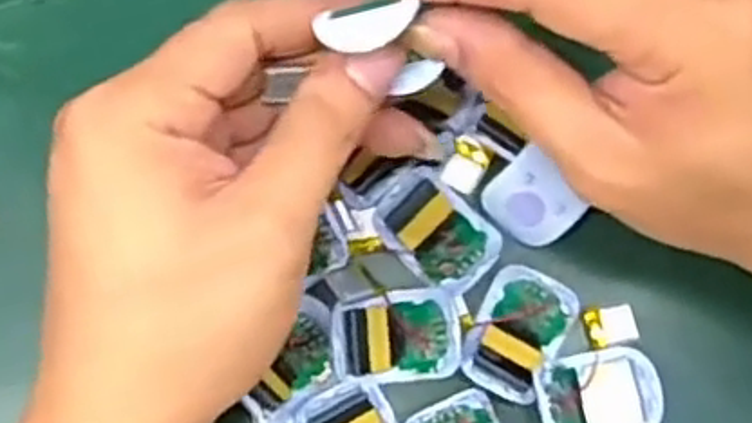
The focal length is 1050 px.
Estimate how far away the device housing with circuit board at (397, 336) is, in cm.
35.0
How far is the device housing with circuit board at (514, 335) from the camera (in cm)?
35.2
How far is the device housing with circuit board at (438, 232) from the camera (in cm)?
36.3
